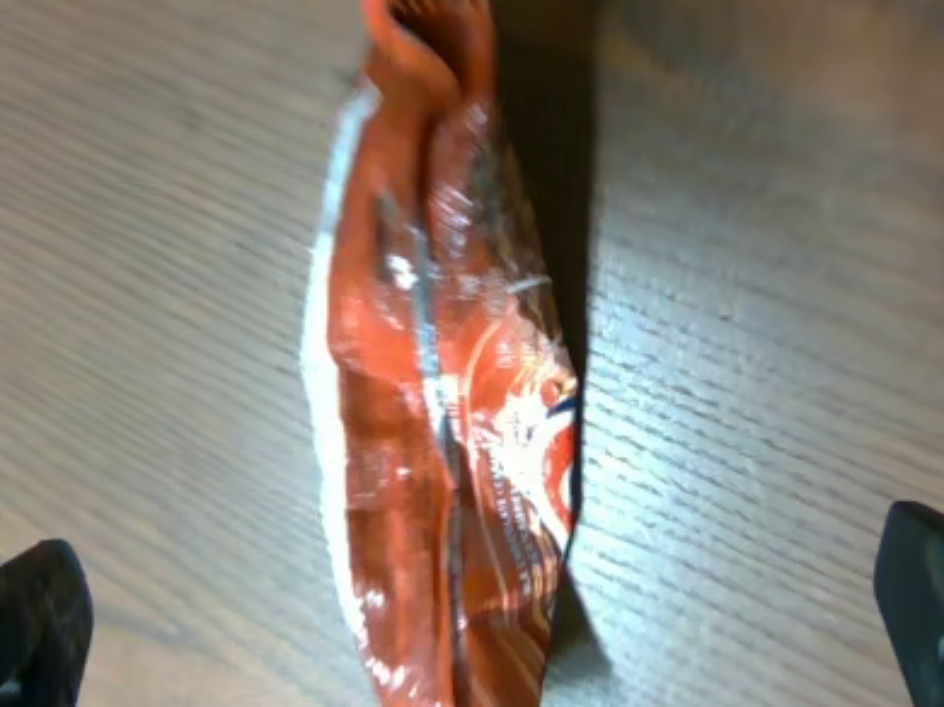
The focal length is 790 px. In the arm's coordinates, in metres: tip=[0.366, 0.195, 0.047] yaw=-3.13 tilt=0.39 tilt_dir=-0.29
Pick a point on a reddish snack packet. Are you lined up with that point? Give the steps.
Reddish snack packet: pixel (444, 386)
Going straight down, the gripper lands at: (563, 417)
Gap right in the picture: about -0.017 m
Gap up in the picture: about 0.008 m
Picture right, in the arm's axes = (cos(yaw), sin(yaw)) = (cos(-3.13), sin(-3.13)) = (-1.000, -0.012)
Picture up, in the arm's axes = (-sin(yaw), cos(yaw)) = (0.012, -1.000)
Move = gap right * picture right + gap up * picture up = -0.017 * (-1.000, -0.012) + 0.008 * (0.012, -1.000) = (0.017, -0.008) m
Goal = tip + move = (0.366, 0.195) + (0.017, -0.008) = (0.383, 0.187) m
Length of the move = sqrt(0.017^2 + (-0.008)^2) = 0.019 m
Lined up (within 0.02 m)? 0.019 < 0.02, so yes
